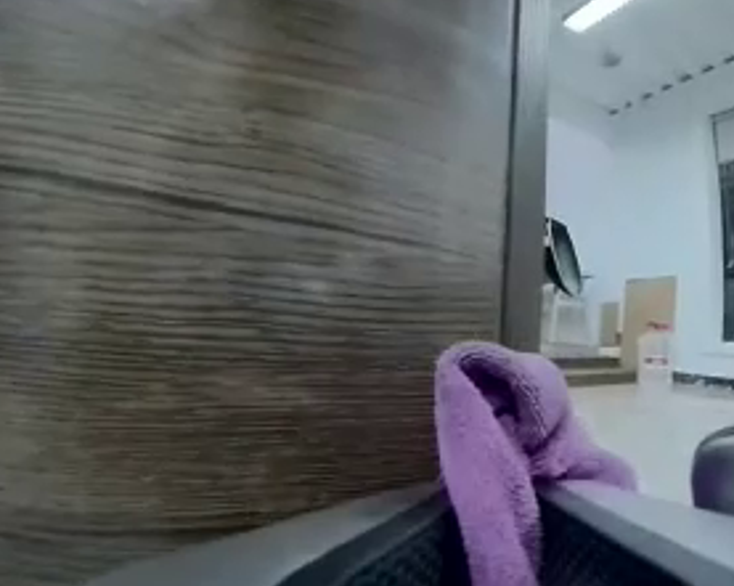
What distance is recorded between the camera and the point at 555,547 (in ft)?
0.261

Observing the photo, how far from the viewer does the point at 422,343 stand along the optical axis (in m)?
0.143

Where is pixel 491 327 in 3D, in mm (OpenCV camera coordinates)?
(48, 14, 151)

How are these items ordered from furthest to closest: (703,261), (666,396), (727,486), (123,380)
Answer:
(703,261) > (666,396) > (123,380) > (727,486)

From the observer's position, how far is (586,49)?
9.111 feet

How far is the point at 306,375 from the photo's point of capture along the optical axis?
5.18 inches

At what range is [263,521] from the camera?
12.5 cm

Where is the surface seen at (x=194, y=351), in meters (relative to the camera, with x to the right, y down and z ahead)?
(-0.052, 0.017, 0.123)

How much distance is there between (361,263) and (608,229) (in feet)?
14.420

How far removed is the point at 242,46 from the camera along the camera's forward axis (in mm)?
129

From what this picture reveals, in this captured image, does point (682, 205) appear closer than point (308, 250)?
No

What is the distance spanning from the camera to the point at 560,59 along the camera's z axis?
9.948 ft

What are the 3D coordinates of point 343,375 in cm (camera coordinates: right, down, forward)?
(-0.8, 2.7, 13.5)

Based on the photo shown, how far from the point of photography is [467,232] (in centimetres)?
15.0

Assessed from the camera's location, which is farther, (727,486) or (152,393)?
(152,393)

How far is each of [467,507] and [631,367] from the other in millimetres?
3776

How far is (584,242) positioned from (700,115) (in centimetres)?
182.2

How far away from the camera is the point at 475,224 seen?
0.497ft

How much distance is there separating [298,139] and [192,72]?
0.138 feet

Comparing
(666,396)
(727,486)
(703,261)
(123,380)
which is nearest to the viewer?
(727,486)

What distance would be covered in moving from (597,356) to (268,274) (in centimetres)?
401.2

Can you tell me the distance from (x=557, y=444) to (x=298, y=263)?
9.5 centimetres

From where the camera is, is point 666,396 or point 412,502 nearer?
point 412,502
